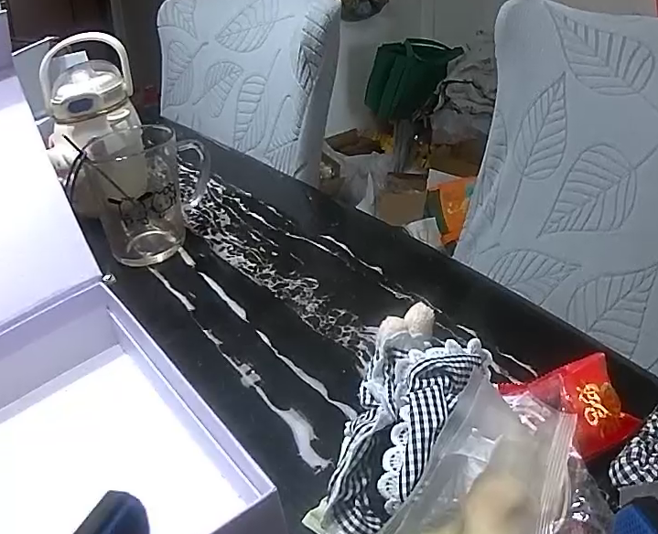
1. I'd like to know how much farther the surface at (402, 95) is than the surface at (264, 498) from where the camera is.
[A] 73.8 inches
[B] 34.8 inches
A
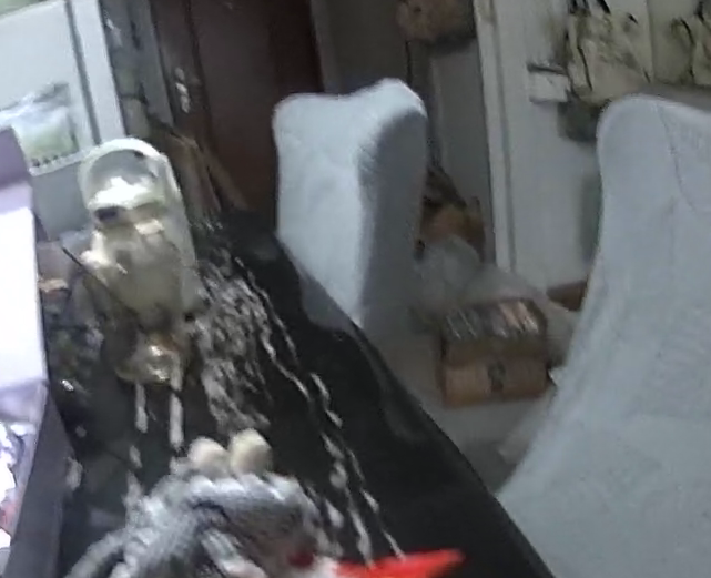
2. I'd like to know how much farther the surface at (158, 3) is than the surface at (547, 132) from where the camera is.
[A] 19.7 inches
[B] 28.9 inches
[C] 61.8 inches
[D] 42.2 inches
C
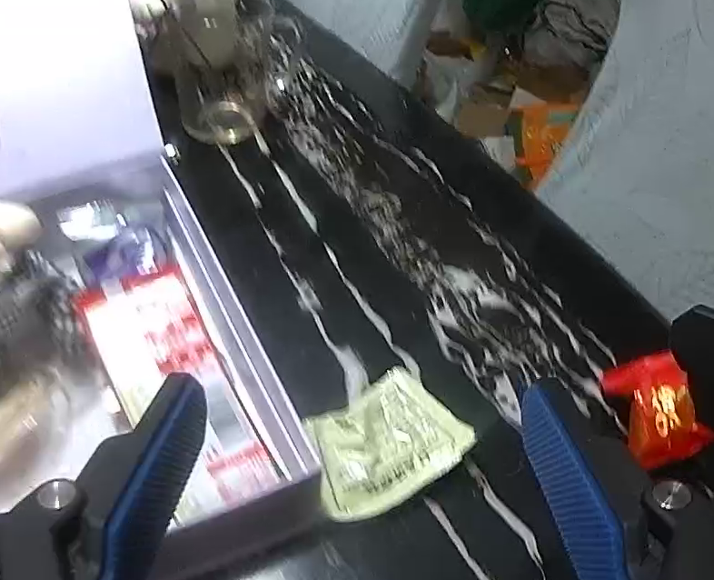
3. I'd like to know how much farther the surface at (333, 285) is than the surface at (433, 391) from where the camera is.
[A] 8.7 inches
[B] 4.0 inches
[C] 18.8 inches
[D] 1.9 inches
D
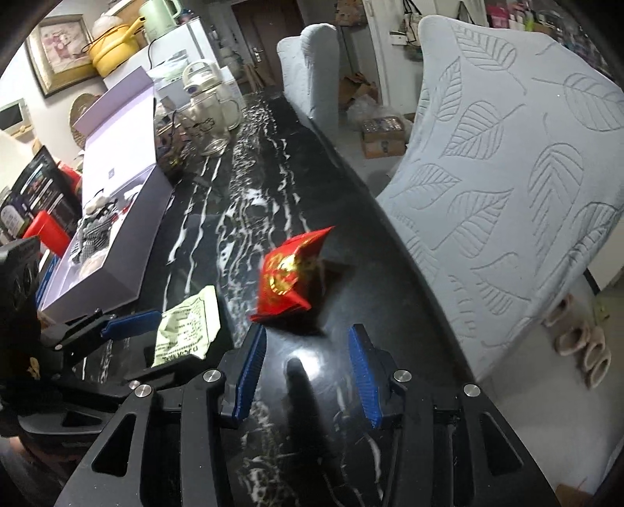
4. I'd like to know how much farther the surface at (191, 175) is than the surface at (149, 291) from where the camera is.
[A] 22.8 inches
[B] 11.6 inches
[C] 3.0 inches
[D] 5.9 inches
D
